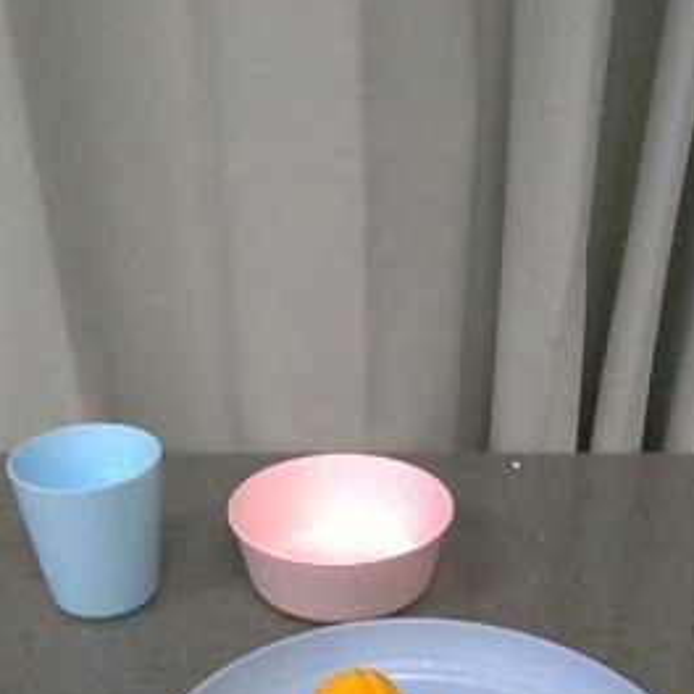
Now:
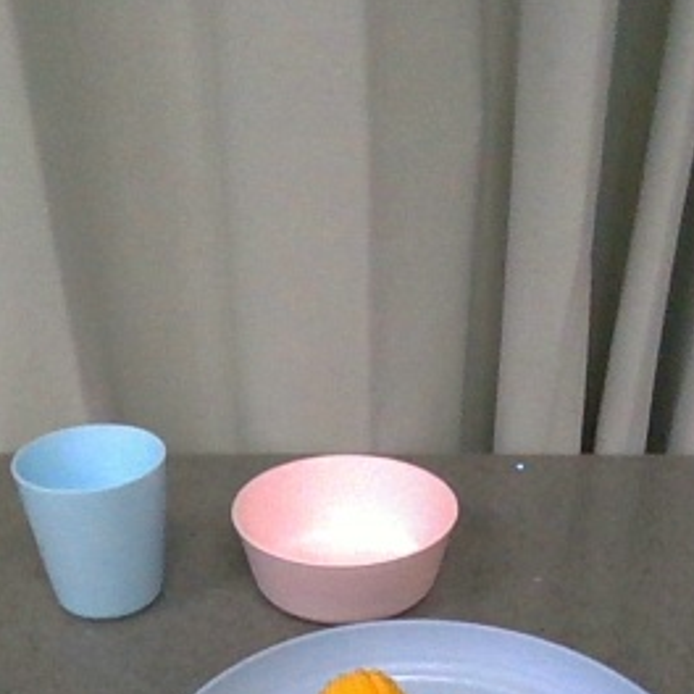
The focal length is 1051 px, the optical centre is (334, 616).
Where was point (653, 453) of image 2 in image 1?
[649, 451]
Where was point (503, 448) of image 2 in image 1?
[499, 446]
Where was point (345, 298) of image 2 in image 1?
[341, 296]
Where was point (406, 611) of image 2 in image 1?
[402, 609]
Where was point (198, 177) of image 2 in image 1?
[193, 176]
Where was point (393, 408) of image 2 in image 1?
[388, 407]
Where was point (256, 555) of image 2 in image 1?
[251, 554]
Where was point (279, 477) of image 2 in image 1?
[275, 476]
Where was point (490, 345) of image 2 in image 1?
[486, 343]
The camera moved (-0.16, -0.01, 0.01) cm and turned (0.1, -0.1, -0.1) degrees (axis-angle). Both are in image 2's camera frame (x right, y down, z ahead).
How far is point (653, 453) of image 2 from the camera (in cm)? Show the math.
Same point in image 1: (649, 451)
Lens distortion: small
Corrected for the turn = (649, 451) rotated by (-0.1, 0.1, 0.1) degrees = (651, 453)
Parallax in x = 651 - 653 = -2 px, too small to triangulate
Depth ~ 74.5 cm
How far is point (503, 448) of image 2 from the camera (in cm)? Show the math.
Same point in image 1: (499, 446)
Lens distortion: small
Corrected for the turn = (499, 446) rotated by (-0.1, 0.1, 0.1) degrees = (501, 448)
Parallax in x = 501 - 503 = -2 px, too small to triangulate
Depth ~ 73.8 cm
